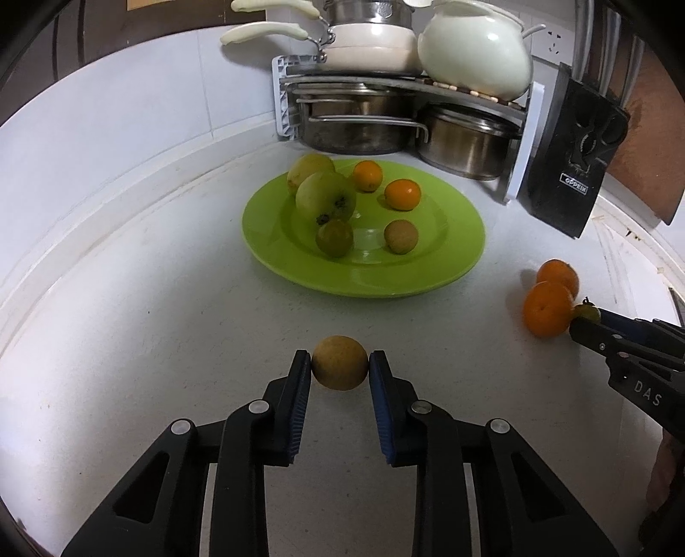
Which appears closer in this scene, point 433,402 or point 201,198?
point 433,402

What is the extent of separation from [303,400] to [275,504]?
64mm

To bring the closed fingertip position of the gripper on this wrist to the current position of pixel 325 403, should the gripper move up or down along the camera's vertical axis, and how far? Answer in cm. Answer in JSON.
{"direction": "down", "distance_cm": 2.6}

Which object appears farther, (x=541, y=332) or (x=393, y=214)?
(x=393, y=214)

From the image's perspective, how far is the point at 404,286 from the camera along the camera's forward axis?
16.3cm

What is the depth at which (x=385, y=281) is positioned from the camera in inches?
6.61

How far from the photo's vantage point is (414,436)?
0.068 m

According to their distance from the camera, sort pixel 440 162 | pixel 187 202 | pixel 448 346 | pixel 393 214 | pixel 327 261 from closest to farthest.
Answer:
pixel 448 346, pixel 327 261, pixel 393 214, pixel 187 202, pixel 440 162

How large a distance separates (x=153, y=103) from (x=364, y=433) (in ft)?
1.436

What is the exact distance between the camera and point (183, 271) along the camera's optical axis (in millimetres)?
201

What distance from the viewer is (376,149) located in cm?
36.0

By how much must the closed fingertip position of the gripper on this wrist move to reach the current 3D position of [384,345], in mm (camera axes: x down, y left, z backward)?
(-2, -27, -26)

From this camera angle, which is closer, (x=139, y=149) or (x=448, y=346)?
(x=448, y=346)

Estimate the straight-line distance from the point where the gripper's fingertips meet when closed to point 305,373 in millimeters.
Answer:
31

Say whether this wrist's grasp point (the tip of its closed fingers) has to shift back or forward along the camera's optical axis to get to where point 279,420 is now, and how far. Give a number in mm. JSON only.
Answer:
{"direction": "back", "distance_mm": 58}

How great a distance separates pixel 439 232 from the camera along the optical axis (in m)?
0.219

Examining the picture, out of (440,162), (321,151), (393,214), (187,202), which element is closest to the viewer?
(393,214)

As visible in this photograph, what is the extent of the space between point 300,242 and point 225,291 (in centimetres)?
7.2

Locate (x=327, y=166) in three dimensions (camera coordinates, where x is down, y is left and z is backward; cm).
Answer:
(-11.7, 1.1, -23.1)

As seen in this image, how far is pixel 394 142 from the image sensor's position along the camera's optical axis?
0.360 m

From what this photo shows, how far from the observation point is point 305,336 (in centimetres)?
16.1

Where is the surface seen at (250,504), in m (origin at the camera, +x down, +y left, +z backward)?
(0.045, 0.019, -0.039)

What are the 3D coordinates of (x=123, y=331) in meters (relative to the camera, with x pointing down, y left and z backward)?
(0.033, 0.174, -0.157)

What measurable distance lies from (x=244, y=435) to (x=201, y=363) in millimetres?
104

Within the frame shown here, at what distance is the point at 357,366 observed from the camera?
11.6 cm

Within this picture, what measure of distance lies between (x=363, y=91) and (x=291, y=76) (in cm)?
14.2

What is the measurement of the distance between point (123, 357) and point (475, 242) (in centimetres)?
29.2
